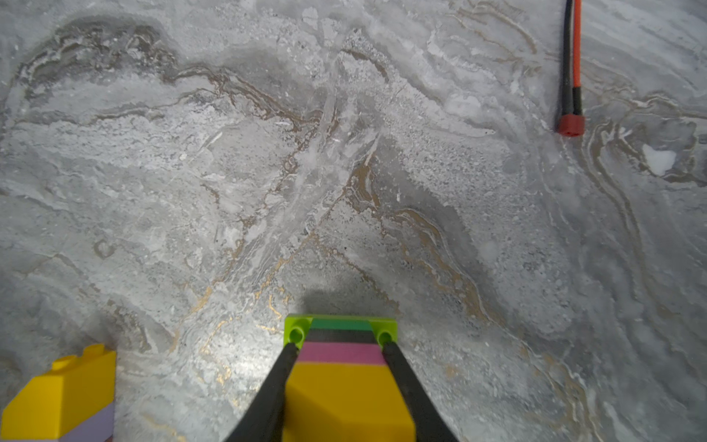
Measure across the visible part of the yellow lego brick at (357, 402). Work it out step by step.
True size ≈ 3.2 cm
Edges: (285, 402), (404, 402)
Size in pixels = 404 - 285 = 119 px
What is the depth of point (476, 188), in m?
0.17
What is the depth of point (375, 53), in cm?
17.7
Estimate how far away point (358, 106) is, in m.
0.17
